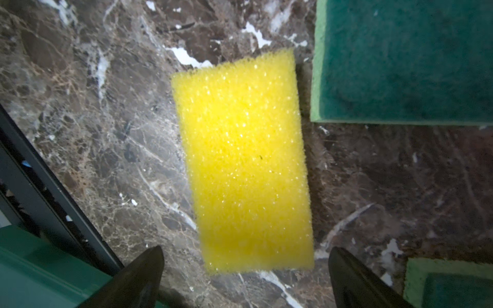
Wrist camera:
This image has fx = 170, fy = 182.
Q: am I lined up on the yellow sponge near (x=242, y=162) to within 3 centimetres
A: No.
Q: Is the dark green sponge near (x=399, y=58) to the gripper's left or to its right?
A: Should be right.
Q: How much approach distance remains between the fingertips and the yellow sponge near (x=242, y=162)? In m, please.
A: About 0.026 metres along the axis.
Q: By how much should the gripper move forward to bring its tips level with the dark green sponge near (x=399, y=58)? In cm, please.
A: The dark green sponge near (x=399, y=58) is 3.4 centimetres ahead.
